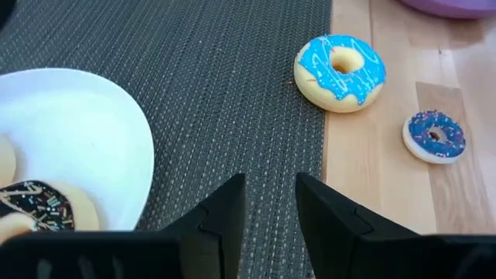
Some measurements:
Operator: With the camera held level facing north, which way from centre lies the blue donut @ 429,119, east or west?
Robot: east
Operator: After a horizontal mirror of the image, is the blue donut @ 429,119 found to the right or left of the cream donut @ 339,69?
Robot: left
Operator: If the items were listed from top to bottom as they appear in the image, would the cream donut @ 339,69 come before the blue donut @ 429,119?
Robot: yes
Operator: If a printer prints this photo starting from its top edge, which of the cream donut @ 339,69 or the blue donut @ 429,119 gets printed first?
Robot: the cream donut
